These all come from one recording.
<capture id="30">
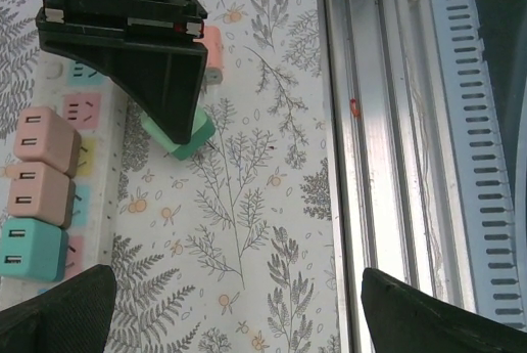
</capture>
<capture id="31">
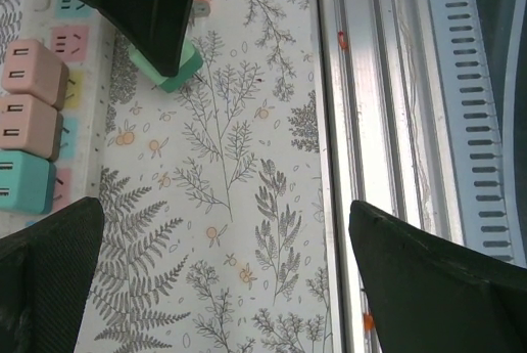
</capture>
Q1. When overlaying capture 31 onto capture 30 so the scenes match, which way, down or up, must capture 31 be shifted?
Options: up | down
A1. down

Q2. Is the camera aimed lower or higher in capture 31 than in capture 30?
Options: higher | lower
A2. lower

